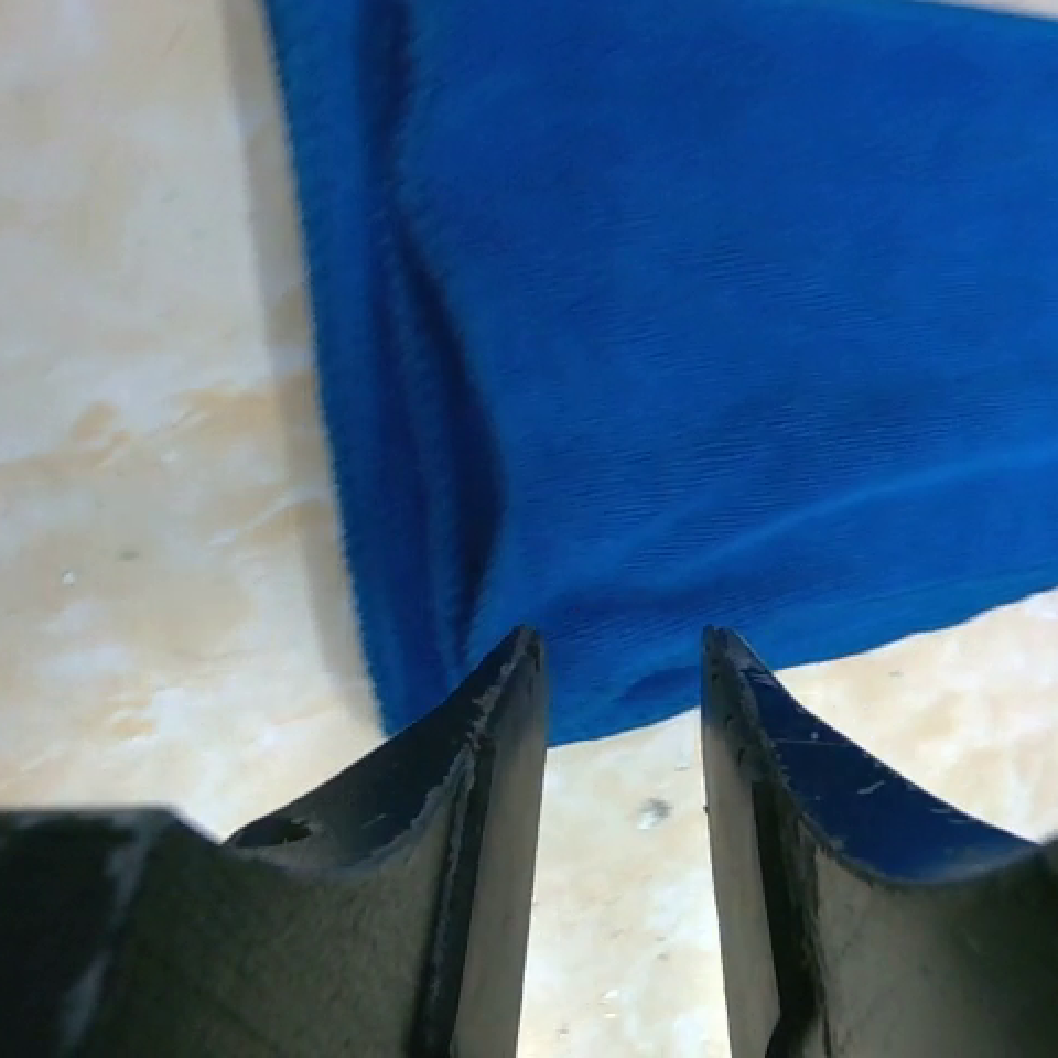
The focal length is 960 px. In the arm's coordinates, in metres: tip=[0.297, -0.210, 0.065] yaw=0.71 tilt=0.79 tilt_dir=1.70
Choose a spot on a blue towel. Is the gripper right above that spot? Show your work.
Blue towel: pixel (843, 298)
Spot straight below the gripper: (512, 581)
Gap right in the picture ≈ 0.082 m
Gap up in the picture ≈ 0.054 m
Picture right, in the arm's axes = (cos(yaw), sin(yaw)) = (cos(0.71), sin(0.71)) = (0.758, 0.652)
Picture up, in the arm's axes = (-sin(yaw), cos(yaw)) = (-0.652, 0.758)
Move = gap right × picture right + gap up × picture up = 0.082 × (0.758, 0.652) + 0.054 × (-0.652, 0.758) = (0.027, 0.094) m
Goal = tip + move = (0.297, -0.210) + (0.027, 0.094) = (0.324, -0.116) m
Length of the move = √(0.027² + 0.094²) = 0.098 m
Lined up (within 0.02 m)? 0.098 ≥ 0.02, so no
